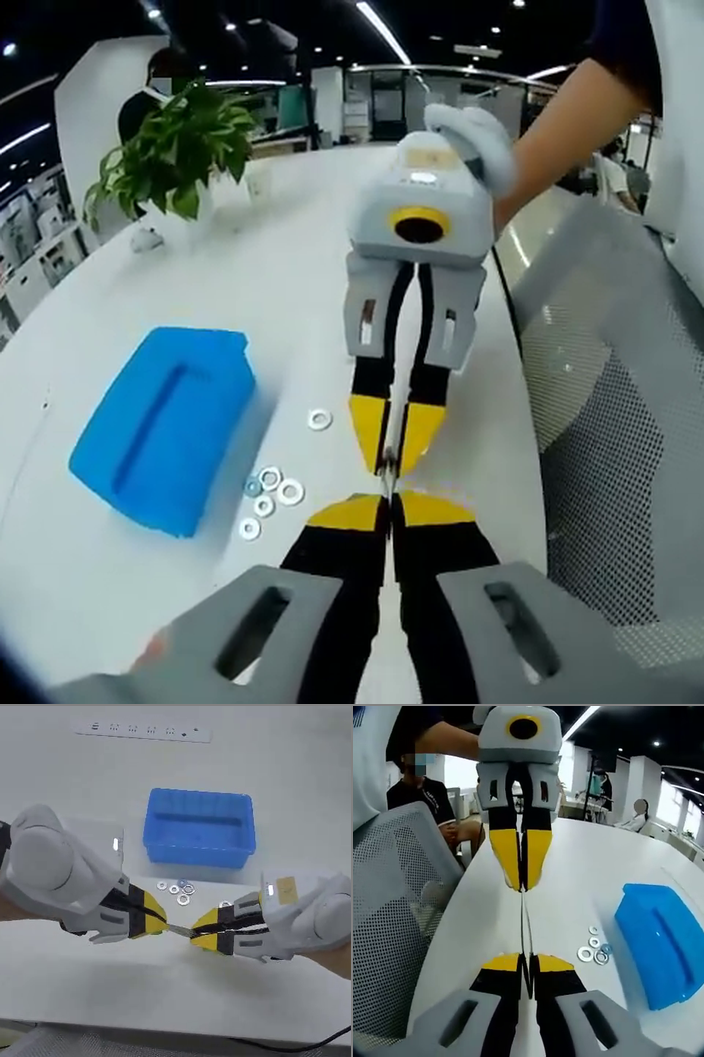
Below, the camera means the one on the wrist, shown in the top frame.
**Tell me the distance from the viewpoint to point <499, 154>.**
111 mm

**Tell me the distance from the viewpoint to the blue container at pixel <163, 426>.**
244 mm

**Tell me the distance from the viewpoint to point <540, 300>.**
298 mm

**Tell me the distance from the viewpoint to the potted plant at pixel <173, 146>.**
367 mm

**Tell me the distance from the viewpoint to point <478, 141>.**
113 mm

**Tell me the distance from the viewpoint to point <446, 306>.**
169 mm

